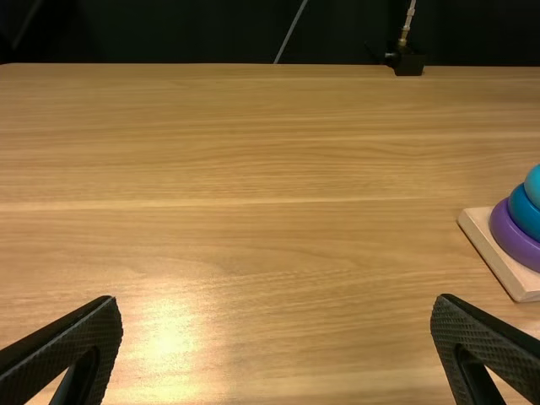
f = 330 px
> What's the distance from my viewpoint to the point at (337, 228) (centimetres)? Answer in JSON.
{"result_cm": 29.0}
> Judging from the image, how far is the point at (337, 228) from the point at (119, 148) (centimetres)? Answer in JSON.
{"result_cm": 25.7}
> I need to know which of the point at (458, 135) and the point at (224, 201) is farther from the camera. Answer in JSON.
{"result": "point at (458, 135)"}
> What's the distance from my viewpoint to the point at (119, 148) (centimetres)? Answer in JSON.
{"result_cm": 37.0}
> The point at (37, 252) or the point at (379, 126), farther from camera? Answer in JSON.
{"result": "point at (379, 126)"}
